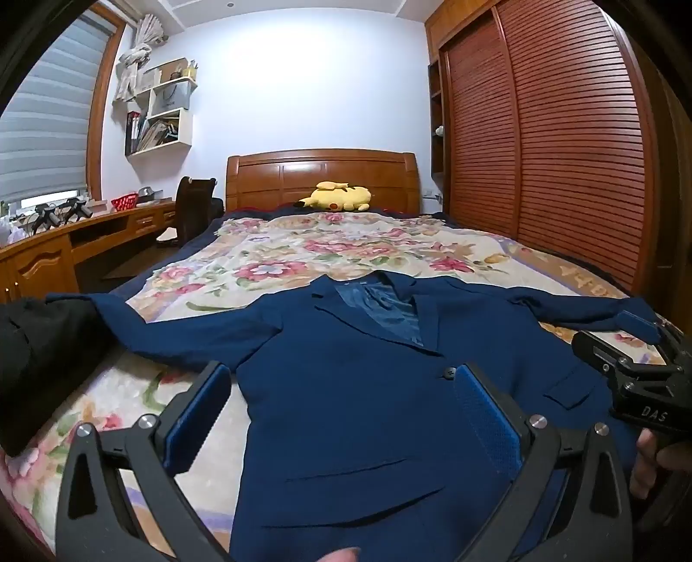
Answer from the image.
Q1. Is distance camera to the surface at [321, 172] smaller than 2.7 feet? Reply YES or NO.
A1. NO.

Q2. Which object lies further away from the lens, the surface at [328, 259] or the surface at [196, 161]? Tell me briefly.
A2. The surface at [196, 161], I'd say.

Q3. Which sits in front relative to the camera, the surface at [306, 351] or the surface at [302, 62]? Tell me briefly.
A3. Going with the surface at [306, 351].

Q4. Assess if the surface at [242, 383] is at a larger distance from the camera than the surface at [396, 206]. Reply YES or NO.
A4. NO.

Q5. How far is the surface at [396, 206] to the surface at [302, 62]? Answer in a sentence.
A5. That's roughly 4.8 feet.

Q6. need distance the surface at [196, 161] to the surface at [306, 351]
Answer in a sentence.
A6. That's roughly 6.9 feet.

